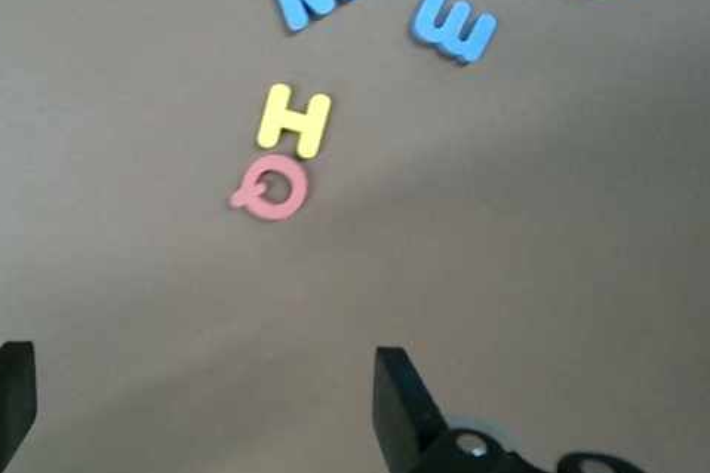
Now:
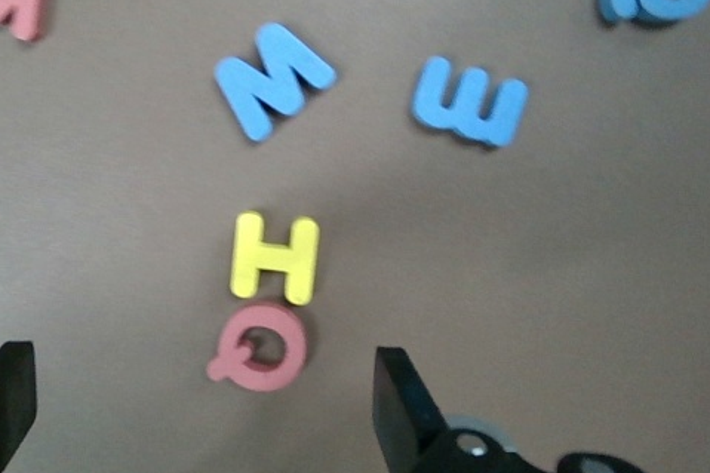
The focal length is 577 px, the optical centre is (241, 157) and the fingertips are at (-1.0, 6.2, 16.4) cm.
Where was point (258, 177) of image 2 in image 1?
[291, 59]
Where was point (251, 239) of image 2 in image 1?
[279, 104]
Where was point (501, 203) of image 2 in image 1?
[463, 105]
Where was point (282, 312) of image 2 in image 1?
[292, 162]
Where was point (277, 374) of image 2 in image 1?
[282, 208]
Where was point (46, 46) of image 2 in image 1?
out of view
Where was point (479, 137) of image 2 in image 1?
[456, 52]
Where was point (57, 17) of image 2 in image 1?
out of view
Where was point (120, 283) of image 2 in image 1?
[172, 126]
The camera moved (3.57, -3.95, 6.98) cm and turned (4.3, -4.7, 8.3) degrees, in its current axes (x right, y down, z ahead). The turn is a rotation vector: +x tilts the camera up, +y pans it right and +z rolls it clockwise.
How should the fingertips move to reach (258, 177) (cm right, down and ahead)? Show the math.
Match in image 1: (291, 59)
Lens distortion: small
Without the rotation = (291, 59) rotated by (-4.3, 4.7, -8.3) degrees = (327, 93)
Disparity in y = 93 - 177 = -84 px
Pixels from centre = 93 - 157 = -64 px
Depth = (focal length × move down - pixels from centre × move ahead) / disparity = (577 × (-3.95) - (-64) × 6.98) / (-84) = (-2279.15 - (-446.72)) / (-84) = -1832.43 / (-84) = 21.8 cm
Right of the camera = (x - centre x) × depth / focal length = (258 - 241) × 21.8 / 577 = 0.6 cm
Down from the camera = (y - centre y) × depth / focal length = (177 - 157) × 21.8 / 577 = 0.8 cm
From the fingertips = (right, down, depth) - fingertips = (0.6, 0.8, 21.8) - (-1.0, 6.2, 16.4) = (1.6, -5.4, 5.4) cm
If I closed now, would that point be between the fingertips? no
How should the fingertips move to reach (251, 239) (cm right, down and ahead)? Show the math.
Match in image 1: (279, 104)
Lens distortion: small
Without the rotation = (279, 104) rotated by (-4.3, 4.7, -8.3) degrees = (322, 139)
Disparity in y = 139 - 239 = -100 px
Pixels from centre = 139 - 157 = -18 px
Depth = (focal length × move down - pixels from centre × move ahead) / disparity = (577 × (-3.95) - (-18) × 6.98) / (-100) = (-2279.15 - (-125.64)) / (-100) = -2153.51 / (-100) = 21.5 cm
Right of the camera = (x - centre x) × depth / focal length = (251 - 241) × 21.5 / 577 = 0.4 cm
Down from the camera = (y - centre y) × depth / focal length = (239 - 157) × 21.5 / 577 = 3.1 cm
From the fingertips = (right, down, depth) - fingertips = (0.4, 3.1, 21.5) - (-1.0, 6.2, 16.4) = (1.4, -3.1, 5.1) cm
If I closed now, would that point be between the fingertips? no
